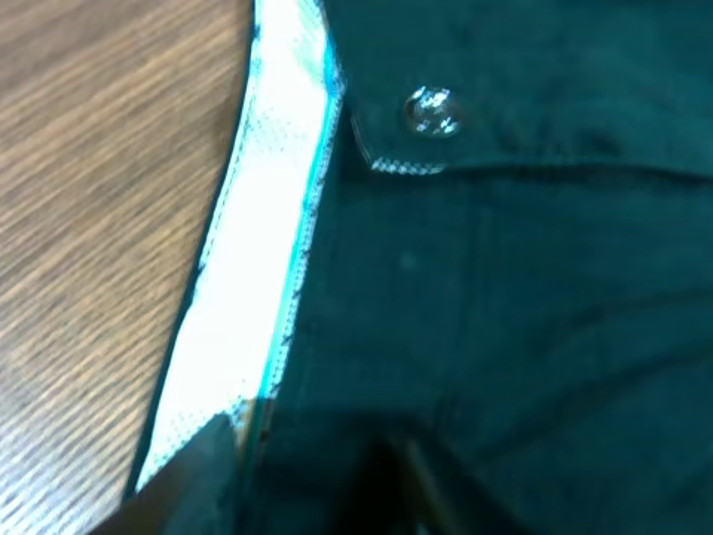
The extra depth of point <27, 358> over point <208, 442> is two centimetres.
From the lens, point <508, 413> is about eleven centimetres away.
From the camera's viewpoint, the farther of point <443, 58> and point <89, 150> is point <443, 58>.
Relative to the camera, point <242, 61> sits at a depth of thirteen centimetres.
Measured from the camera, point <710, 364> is twelve centimetres away.
